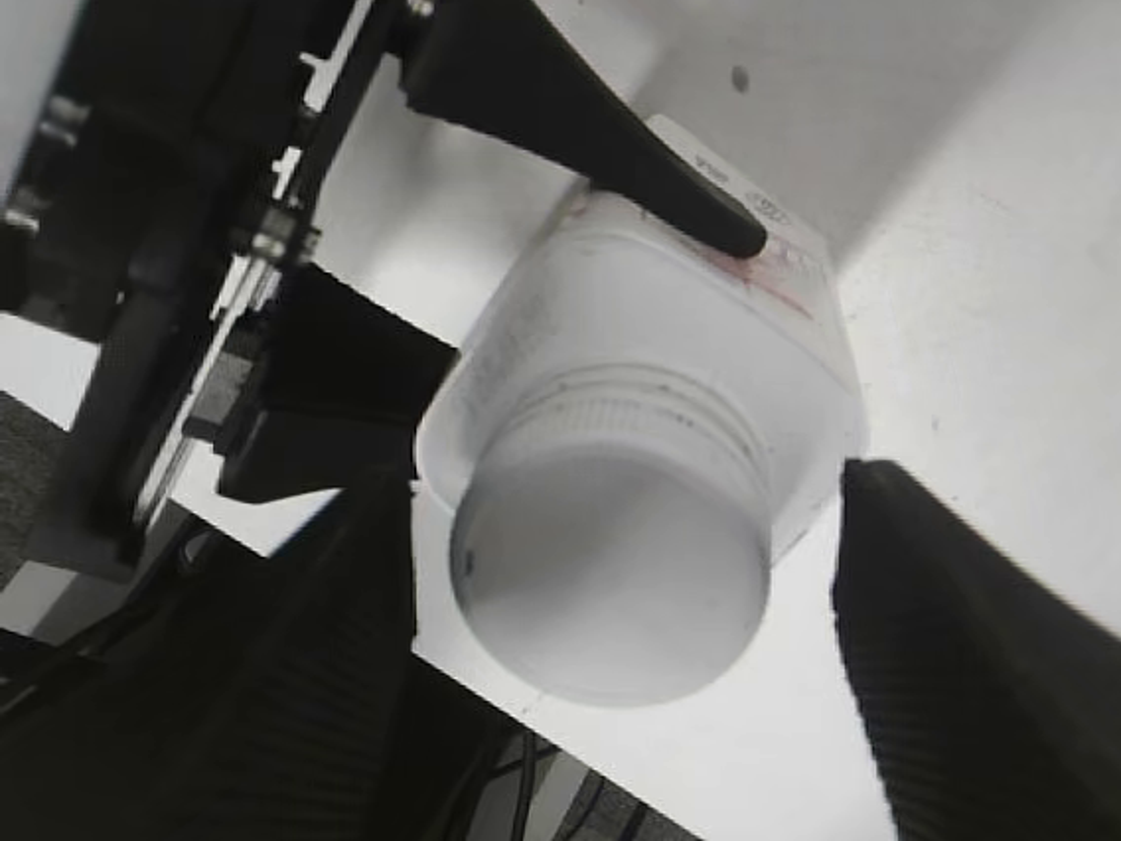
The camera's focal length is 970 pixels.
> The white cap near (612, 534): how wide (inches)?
1.4 inches, roughly.
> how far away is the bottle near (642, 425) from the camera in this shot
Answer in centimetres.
It's about 11.2 centimetres away.
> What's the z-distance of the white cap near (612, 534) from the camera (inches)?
Close to 4.3 inches.
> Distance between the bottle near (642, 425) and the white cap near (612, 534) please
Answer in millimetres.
Approximately 13 millimetres.
